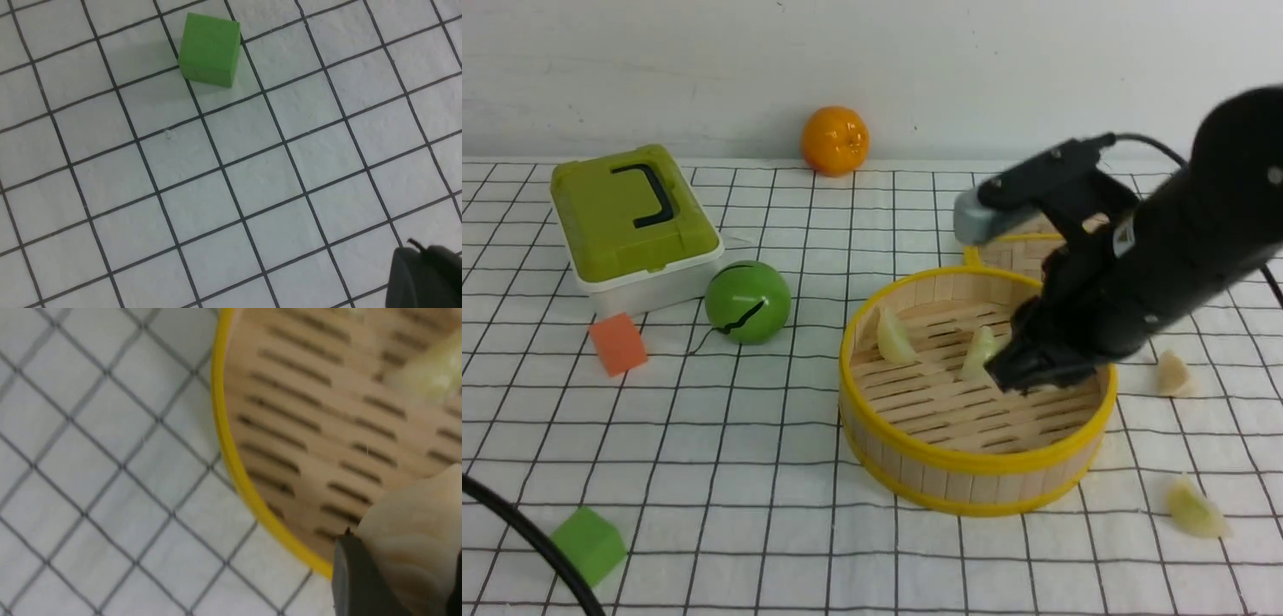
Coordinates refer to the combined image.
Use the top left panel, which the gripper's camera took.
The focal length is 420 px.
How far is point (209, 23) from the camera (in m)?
0.270
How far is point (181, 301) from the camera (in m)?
0.282
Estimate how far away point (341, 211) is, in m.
0.295
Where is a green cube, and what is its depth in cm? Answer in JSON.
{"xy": [209, 49], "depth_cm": 26.8}
